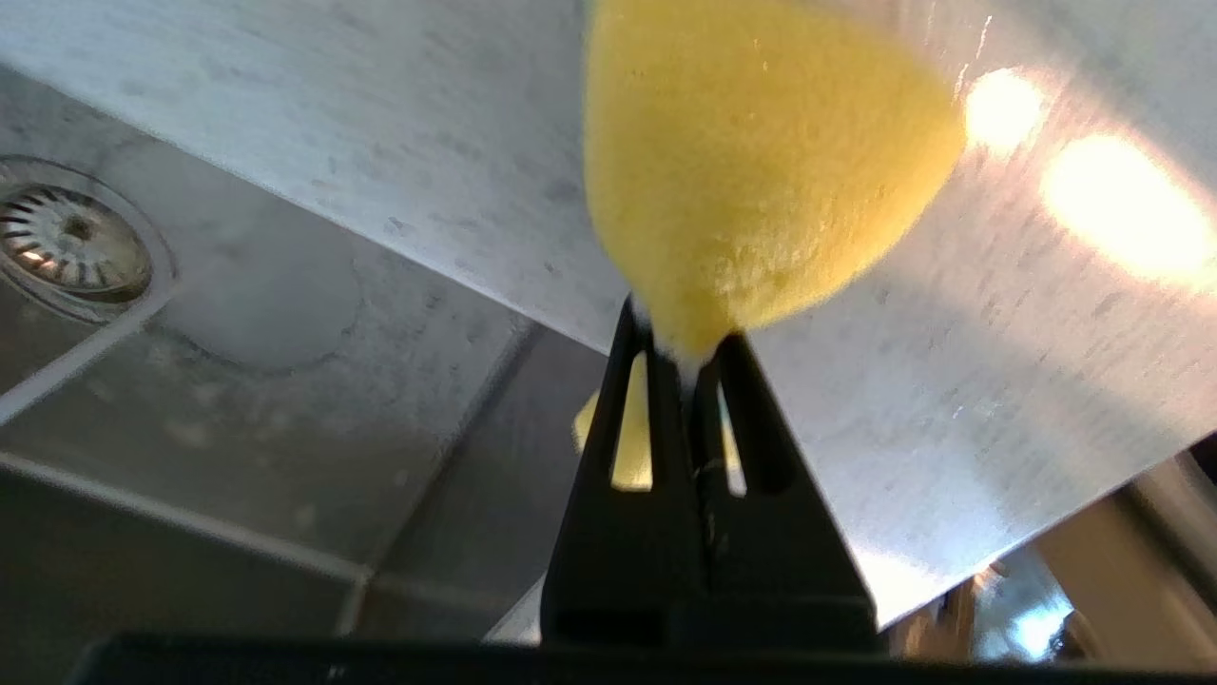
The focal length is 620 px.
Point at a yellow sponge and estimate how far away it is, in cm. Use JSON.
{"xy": [775, 129], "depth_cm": 9.2}
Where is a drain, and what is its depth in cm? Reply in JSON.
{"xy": [82, 248], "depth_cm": 35.8}
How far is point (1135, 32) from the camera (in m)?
0.104
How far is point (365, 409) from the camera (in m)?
0.420
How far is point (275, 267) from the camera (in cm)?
36.3
